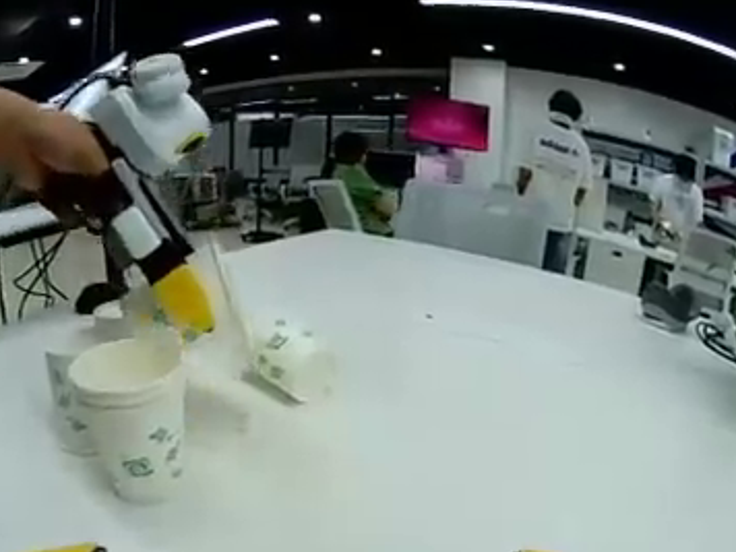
Of point column 174, row 486 and the upright cup @ column 131, row 414, the one nearer the lens is the upright cup @ column 131, row 414.
The z-distance from the camera to point column 437, row 313 is 67.2 cm.
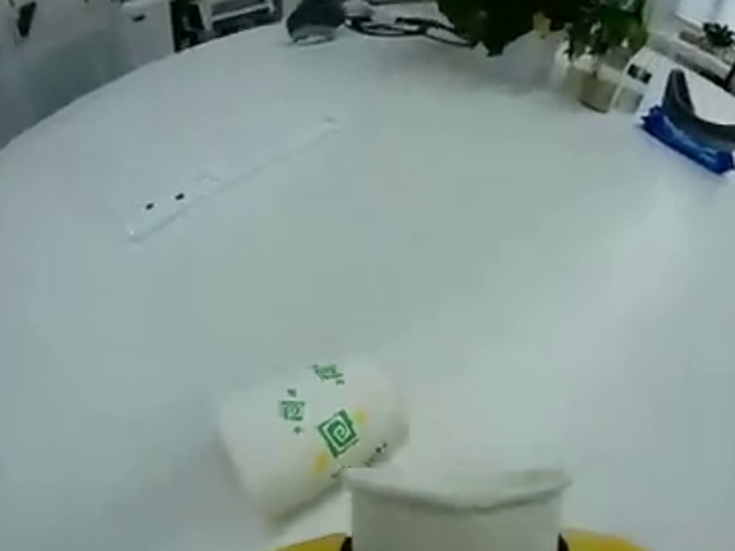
Of the white table @ column 558, row 263 and the upright paper cup @ column 455, row 550, the one nearer the lens is the upright paper cup.
The z-distance from the camera to point column 319, row 113 is 50.1 cm.
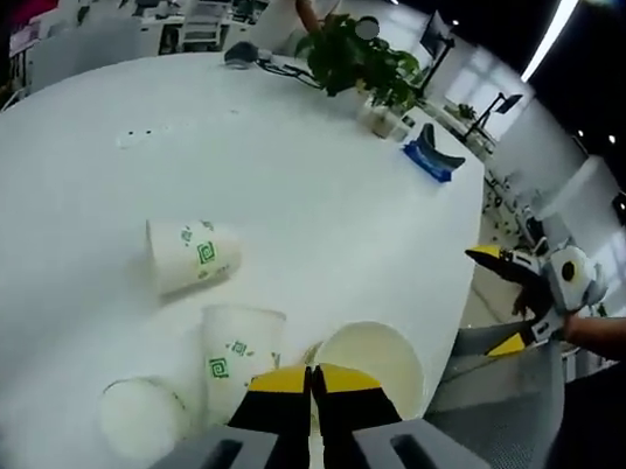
Of the counter @ column 317, row 191 and point column 495, row 116, the one nearer the lens is the counter @ column 317, row 191.
The z-distance from the camera to the potted plant @ column 354, row 58 is 50.6 cm.
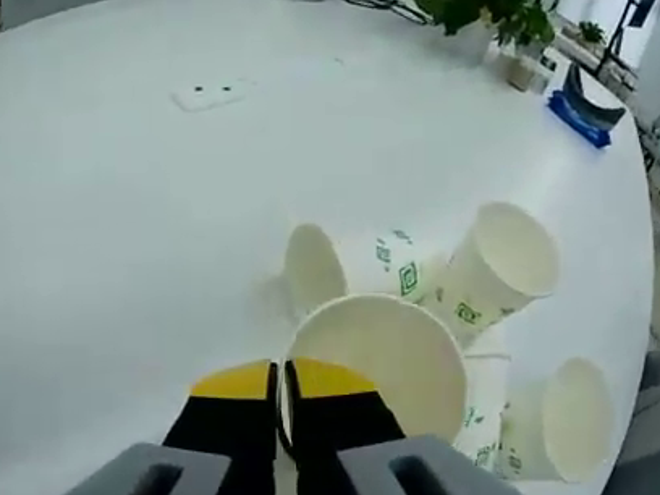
Of the small flat white plate @ column 206, row 96 and the round white table @ column 76, row 217, the one nearer the lens is the round white table.
The z-distance from the camera to point column 453, row 62 is 60.3 cm.
